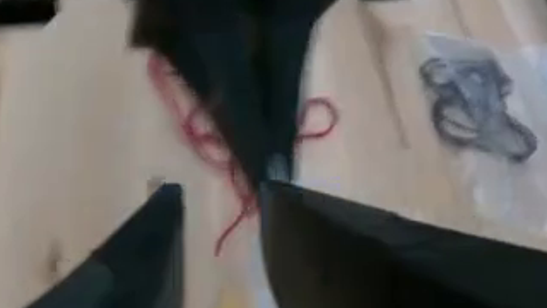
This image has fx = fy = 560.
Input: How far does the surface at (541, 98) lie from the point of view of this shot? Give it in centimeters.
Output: 45.6 centimetres
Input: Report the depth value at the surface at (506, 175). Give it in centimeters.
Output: 41.4 centimetres
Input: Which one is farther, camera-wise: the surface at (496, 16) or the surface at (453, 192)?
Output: the surface at (496, 16)
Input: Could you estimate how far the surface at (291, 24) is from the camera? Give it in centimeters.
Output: 17.5 centimetres
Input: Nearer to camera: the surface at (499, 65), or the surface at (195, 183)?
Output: the surface at (195, 183)
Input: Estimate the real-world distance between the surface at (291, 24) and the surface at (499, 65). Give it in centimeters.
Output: 33.2 centimetres
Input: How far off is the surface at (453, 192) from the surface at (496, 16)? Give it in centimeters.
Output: 18.4 centimetres
